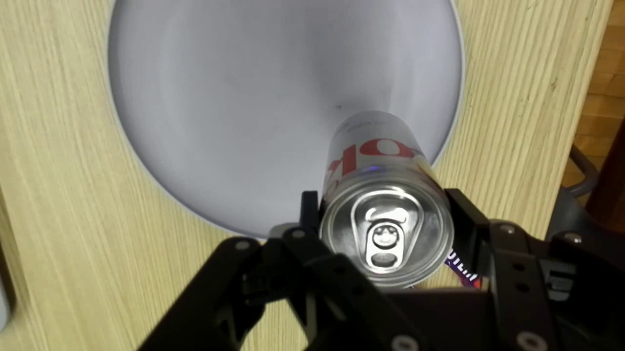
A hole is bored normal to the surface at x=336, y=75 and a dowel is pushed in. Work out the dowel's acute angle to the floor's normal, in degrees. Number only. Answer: 1
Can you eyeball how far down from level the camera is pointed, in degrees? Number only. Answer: 67
